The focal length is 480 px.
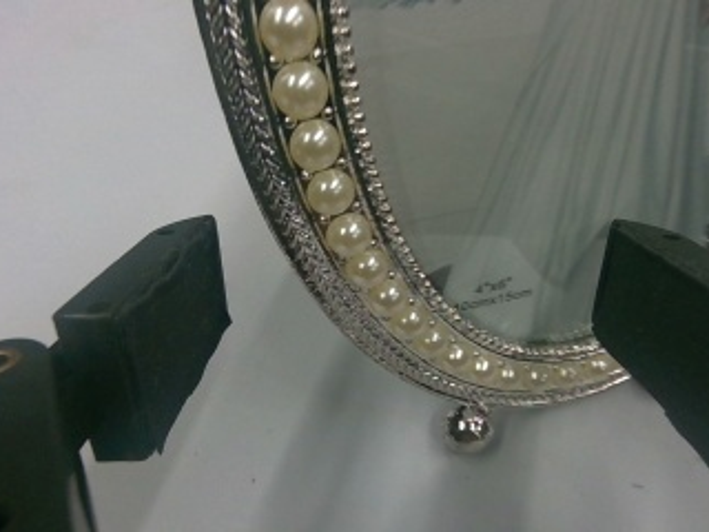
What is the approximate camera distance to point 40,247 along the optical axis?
0.17m

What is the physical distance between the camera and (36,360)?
0.07m

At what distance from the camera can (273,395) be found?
0.432 feet

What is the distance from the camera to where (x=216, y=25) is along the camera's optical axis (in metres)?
0.06

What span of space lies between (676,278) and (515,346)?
0.03 metres

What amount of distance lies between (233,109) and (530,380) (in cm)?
7.6

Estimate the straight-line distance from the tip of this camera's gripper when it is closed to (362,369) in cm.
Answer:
4.4

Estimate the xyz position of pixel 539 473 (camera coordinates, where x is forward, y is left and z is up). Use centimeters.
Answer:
(11.6, -4.6, -5.1)

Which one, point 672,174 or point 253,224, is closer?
point 672,174

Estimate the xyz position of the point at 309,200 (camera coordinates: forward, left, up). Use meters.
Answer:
(0.072, 0.007, 0.010)

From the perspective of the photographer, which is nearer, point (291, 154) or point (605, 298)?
point (291, 154)

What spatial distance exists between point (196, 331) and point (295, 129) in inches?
1.63

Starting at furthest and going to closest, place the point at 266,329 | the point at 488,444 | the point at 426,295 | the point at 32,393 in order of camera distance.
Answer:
1. the point at 266,329
2. the point at 488,444
3. the point at 426,295
4. the point at 32,393

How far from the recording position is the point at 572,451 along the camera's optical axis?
0.388 feet

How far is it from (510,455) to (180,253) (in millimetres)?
92

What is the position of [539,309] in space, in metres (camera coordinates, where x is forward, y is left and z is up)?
(0.097, -0.038, -0.009)

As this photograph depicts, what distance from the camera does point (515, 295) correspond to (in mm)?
94

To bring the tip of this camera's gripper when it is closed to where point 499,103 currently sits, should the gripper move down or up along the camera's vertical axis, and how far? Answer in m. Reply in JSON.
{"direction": "up", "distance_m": 0.025}

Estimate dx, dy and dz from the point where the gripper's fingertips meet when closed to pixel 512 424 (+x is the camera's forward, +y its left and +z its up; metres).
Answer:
(0.016, -0.031, -0.046)

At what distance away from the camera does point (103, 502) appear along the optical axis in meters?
0.12

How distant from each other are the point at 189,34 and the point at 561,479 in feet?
0.83

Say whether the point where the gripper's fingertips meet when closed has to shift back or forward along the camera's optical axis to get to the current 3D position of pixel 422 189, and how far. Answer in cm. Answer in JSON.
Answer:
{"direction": "back", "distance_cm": 2.6}

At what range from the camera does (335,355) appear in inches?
5.43

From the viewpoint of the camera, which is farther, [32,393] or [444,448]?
[444,448]

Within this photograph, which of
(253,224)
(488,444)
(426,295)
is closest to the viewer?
(426,295)

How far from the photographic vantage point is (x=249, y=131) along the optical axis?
6.8 cm

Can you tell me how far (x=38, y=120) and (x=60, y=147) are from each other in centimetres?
2.4
